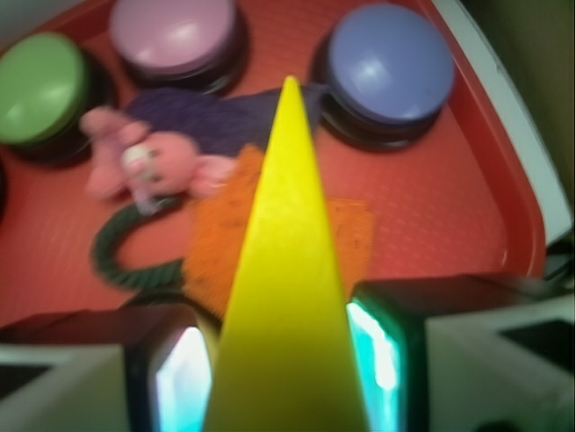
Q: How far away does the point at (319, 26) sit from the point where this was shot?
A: 0.195 m
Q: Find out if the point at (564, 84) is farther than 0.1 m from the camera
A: yes
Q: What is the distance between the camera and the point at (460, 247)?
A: 0.187 m
